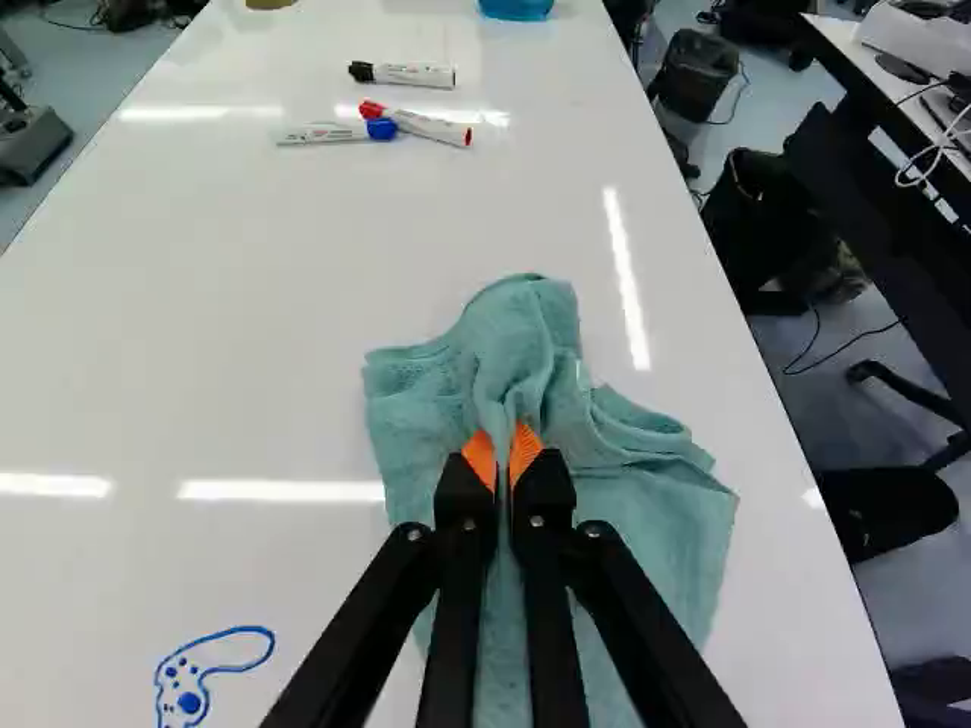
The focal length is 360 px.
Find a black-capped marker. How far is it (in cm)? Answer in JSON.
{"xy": [413, 75], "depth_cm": 40.7}
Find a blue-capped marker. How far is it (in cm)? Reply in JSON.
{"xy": [380, 129], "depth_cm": 35.6}
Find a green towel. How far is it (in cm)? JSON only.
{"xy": [507, 364], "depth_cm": 17.7}
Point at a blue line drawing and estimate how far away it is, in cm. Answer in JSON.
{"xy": [179, 675], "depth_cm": 16.4}
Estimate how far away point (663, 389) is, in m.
0.25
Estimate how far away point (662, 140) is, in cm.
39.1
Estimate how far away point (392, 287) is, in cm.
27.8
